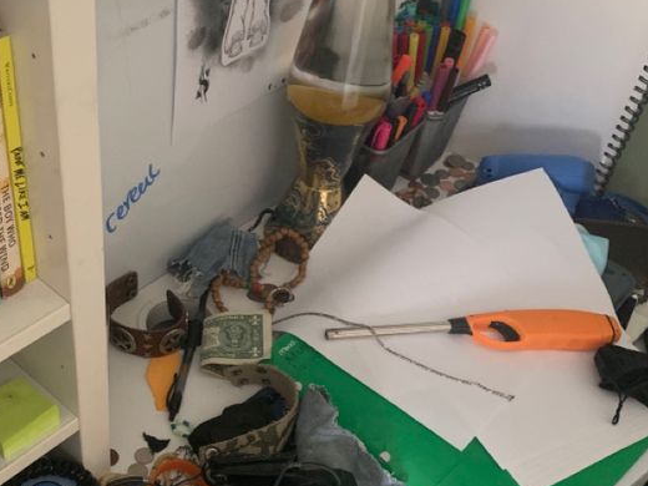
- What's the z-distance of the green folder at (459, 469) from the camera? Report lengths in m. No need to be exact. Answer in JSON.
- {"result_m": 1.01}
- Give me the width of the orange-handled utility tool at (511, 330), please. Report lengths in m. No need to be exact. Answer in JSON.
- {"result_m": 0.03}
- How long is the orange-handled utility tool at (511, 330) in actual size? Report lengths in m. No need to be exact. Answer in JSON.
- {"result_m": 0.25}
